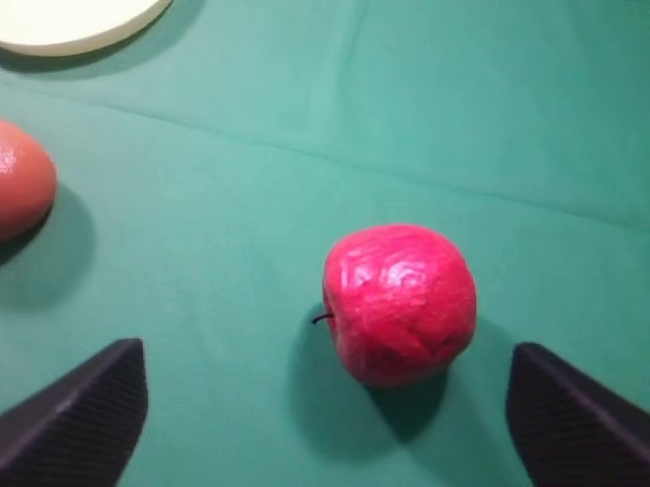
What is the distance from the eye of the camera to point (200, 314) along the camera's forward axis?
0.287 m

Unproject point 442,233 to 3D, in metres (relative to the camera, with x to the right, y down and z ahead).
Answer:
(0.063, -0.014, 0.304)

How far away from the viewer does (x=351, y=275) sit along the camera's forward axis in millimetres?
232

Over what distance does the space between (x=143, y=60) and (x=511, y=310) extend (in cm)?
23.5

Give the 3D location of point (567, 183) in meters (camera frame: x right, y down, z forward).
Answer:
(0.130, -0.040, 0.318)

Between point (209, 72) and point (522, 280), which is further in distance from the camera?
point (209, 72)

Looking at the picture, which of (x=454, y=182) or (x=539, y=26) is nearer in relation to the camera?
(x=454, y=182)

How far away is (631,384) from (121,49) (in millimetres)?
307

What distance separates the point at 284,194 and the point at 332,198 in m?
0.024

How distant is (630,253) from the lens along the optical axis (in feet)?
0.990

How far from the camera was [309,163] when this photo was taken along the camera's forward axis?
1.057 ft

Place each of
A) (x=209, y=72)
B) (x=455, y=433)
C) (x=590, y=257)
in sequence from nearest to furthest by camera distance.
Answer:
(x=455, y=433) < (x=590, y=257) < (x=209, y=72)

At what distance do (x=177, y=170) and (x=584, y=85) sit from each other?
0.229 meters

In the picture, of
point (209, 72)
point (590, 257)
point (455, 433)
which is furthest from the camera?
point (209, 72)

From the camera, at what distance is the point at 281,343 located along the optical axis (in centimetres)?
28.1

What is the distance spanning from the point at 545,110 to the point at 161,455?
26.3 cm

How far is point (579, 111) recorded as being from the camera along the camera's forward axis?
0.339 m

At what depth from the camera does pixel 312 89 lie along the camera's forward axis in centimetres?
34.3

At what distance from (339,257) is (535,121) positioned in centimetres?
16.3

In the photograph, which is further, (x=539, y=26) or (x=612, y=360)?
(x=539, y=26)

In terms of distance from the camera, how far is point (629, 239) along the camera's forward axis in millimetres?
305

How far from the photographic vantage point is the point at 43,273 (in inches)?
11.63

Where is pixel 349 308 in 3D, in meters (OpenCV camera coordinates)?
(0.013, 0.017, 0.228)
